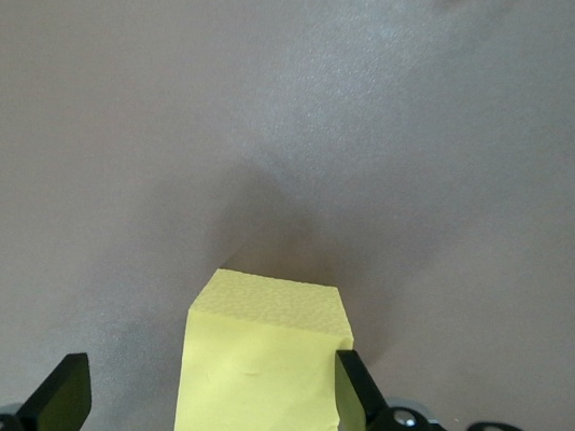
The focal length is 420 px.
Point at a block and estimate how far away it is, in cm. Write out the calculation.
Pixel: (265, 336)
Edges: (182, 364), (333, 382)
Apparent size = √((333 - 182)² + (382 - 364)²) = 152 px
Actual size ≈ 5.5 cm
Distance from the camera = focal length × actual size / apparent size = 420 × 5.5 / 152 = 15.2 cm
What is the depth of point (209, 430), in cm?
15.4
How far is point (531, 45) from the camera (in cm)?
18.3
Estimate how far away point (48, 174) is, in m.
0.217
